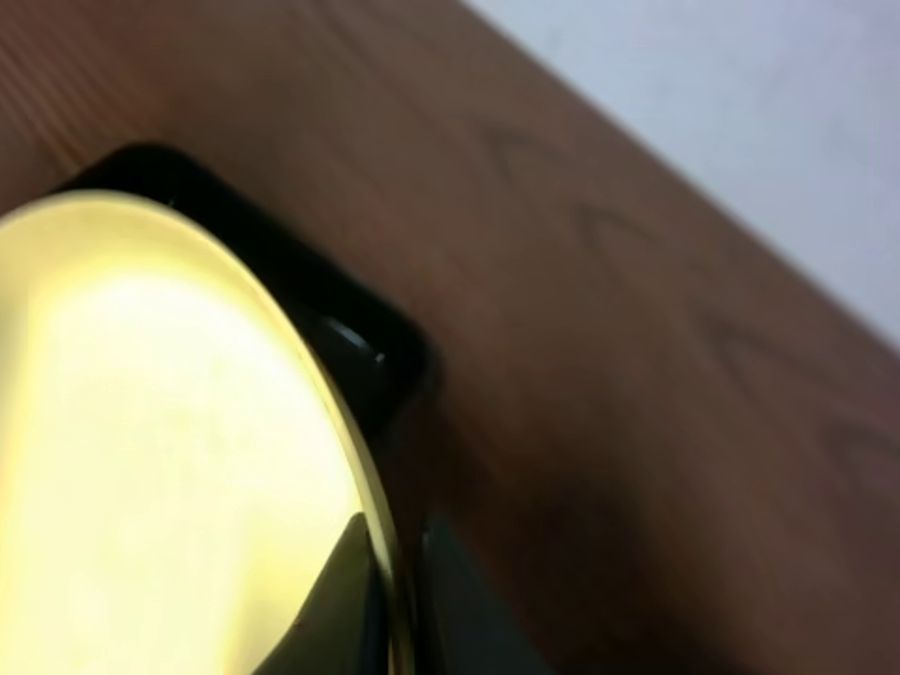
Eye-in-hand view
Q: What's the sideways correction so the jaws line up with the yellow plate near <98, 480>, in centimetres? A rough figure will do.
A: Looks like 6 centimetres to the left.
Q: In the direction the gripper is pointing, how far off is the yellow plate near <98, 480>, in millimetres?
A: I'd say 35 millimetres.
